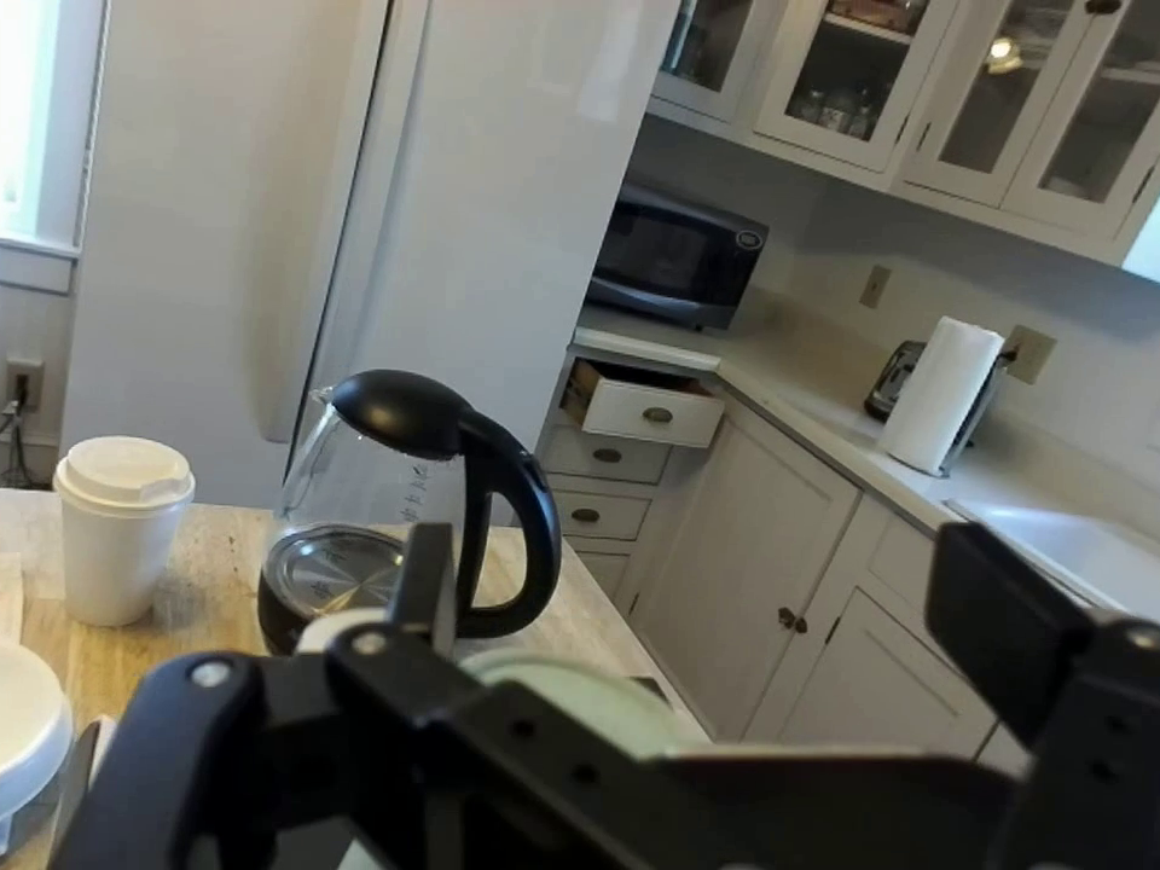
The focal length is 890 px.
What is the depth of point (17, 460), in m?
2.265
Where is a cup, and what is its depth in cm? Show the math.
Position in the image: (122, 475)
Edge pixels: (123, 436), (123, 624)
Size in pixels = 624 - 436 = 188 px
Actual size ~ 13.6 cm
Distance from the camera = focal length * actual size / size in pixels = 890 * 13.6 / 188 = 64.4 cm
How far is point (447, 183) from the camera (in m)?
1.599
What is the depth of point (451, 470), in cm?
65.0
